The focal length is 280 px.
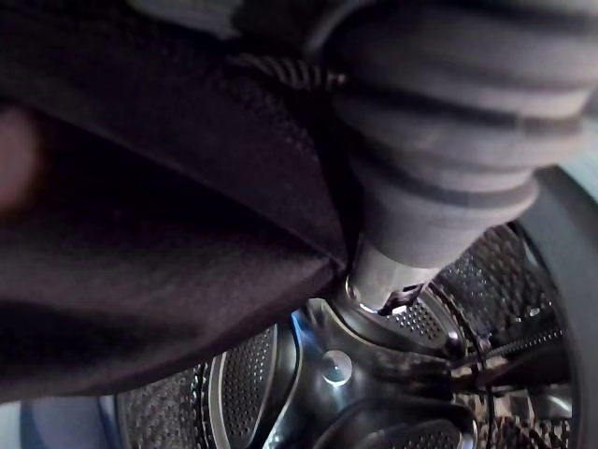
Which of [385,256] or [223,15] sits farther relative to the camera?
[385,256]

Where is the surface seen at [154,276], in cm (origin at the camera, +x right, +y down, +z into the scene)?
(-3.2, 0.9, 6.1)

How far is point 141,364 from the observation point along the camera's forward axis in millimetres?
64

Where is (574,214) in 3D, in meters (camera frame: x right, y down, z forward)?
(0.111, -0.007, 0.115)

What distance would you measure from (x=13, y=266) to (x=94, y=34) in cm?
4.6

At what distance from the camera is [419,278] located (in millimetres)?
89

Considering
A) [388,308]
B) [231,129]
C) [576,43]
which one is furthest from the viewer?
[388,308]

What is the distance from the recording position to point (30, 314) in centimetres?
5.5

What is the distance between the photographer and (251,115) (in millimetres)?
62

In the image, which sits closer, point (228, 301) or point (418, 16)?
point (418, 16)

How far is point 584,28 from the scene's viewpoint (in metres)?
0.038

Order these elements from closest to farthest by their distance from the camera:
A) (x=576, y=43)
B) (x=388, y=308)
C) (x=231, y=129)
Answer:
1. (x=576, y=43)
2. (x=231, y=129)
3. (x=388, y=308)

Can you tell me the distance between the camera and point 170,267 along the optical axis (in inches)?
2.42

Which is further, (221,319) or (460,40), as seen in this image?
(221,319)

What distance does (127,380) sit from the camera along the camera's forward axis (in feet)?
0.216

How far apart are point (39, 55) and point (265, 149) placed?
43mm

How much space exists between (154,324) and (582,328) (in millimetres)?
201

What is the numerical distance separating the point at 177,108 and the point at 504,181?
0.076m

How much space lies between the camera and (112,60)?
5.3 cm

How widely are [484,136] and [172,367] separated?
0.108 metres

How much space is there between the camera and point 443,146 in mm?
89

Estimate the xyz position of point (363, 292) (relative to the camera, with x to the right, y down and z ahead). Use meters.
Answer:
(0.018, 0.019, 0.089)

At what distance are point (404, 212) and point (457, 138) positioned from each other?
0.033 m
